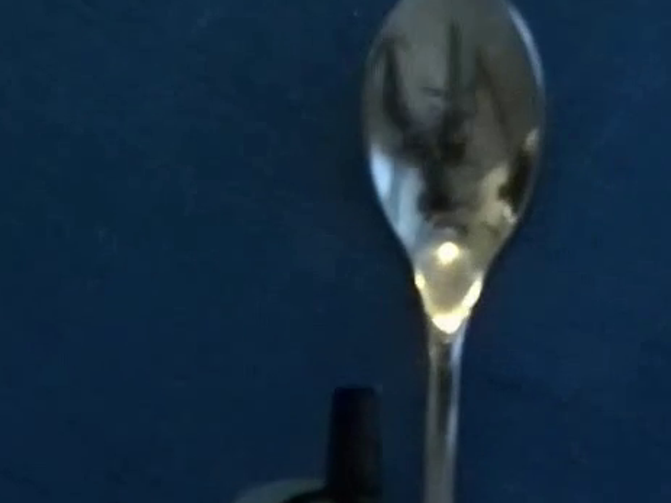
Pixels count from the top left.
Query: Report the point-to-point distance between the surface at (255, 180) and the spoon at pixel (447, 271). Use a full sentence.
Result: The segment joining the surface at (255, 180) and the spoon at pixel (447, 271) has a length of 1.7 inches.
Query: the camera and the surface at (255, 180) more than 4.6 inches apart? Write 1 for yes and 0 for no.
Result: 1
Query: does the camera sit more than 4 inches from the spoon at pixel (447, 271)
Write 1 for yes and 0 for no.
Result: 1
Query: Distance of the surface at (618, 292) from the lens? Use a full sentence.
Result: Along the camera's viewing axis, the surface at (618, 292) is 8.0 inches out.
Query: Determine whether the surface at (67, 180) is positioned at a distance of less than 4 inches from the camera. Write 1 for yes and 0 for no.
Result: 0
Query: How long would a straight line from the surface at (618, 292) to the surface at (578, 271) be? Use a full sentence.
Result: The surface at (618, 292) and the surface at (578, 271) are 0.3 inches apart.
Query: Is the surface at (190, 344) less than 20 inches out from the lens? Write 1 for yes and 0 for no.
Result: 1
